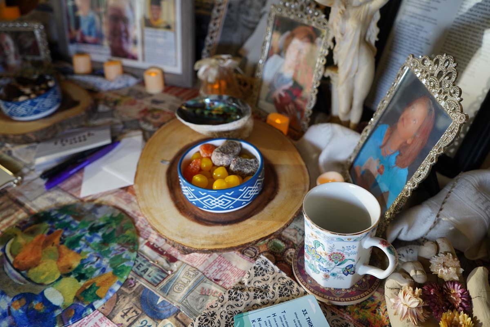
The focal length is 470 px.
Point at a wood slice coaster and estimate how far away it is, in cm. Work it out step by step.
Pixel: (199, 220)
Edges: (135, 192), (308, 189)
Apparent span = sqrt((308 - 135)^2 + (192 - 189)^2) = 173 px
Real span ≈ 22.8 cm
Depth = focal length * real span / apparent span = 470 * 22.8 / 173 = 61.9 cm
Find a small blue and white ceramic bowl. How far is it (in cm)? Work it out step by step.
Pixel: (223, 195)
Edges: (181, 188), (263, 179)
Apparent span = sqrt((263 - 181)^2 + (188 - 179)^2) = 82 px
Real span ≈ 10.3 cm
Depth = focal length * real span / apparent span = 470 * 10.3 / 82 = 59.0 cm
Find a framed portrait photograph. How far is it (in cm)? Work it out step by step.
Pixel: (408, 132)
Edges: (382, 229), (448, 56)
Apparent span = sqrt((448 - 382)^2 + (229 - 56)^2) = 185 px
Real span ≈ 22.8 cm
Depth = focal length * real span / apparent span = 470 * 22.8 / 185 = 57.9 cm
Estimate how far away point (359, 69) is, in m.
0.675
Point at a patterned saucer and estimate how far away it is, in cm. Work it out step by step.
Pixel: (330, 292)
Edges: (292, 269), (368, 297)
Apparent span = sqrt((368 - 292)^2 + (297 - 269)^2) = 81 px
Real span ≈ 9.5 cm
Depth = focal length * real span / apparent span = 470 * 9.5 / 81 = 55.1 cm
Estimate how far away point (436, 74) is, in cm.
54.5
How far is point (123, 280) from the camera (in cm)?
58.6
